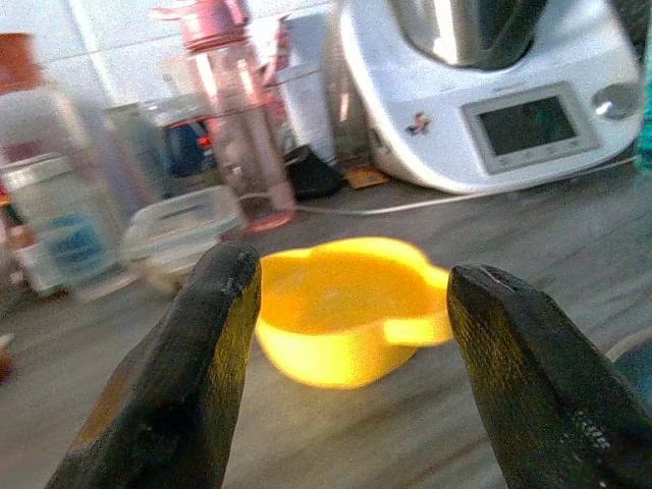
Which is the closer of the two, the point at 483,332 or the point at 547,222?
the point at 483,332

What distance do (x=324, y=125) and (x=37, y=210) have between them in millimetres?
352

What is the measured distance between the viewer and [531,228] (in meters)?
0.357

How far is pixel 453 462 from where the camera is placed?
17.9cm

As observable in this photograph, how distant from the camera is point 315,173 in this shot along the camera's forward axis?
1.782ft

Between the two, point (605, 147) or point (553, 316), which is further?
point (605, 147)

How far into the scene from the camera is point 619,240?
0.310m

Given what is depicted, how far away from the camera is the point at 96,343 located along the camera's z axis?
0.336m

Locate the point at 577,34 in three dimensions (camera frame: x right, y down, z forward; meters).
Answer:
(0.277, -0.231, 0.460)

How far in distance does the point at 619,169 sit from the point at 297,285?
1.232 ft

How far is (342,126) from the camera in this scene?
1.953 feet

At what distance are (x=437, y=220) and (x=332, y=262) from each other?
173mm

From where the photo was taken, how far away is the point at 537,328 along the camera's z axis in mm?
69

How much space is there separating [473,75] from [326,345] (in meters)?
0.377

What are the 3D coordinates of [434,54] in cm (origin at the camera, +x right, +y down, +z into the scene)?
(11.8, -21.1, 46.6)

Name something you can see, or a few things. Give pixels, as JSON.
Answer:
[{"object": "yellow bowl", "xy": [346, 307]}]

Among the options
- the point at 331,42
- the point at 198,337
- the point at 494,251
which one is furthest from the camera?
the point at 331,42

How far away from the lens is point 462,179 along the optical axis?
404 millimetres
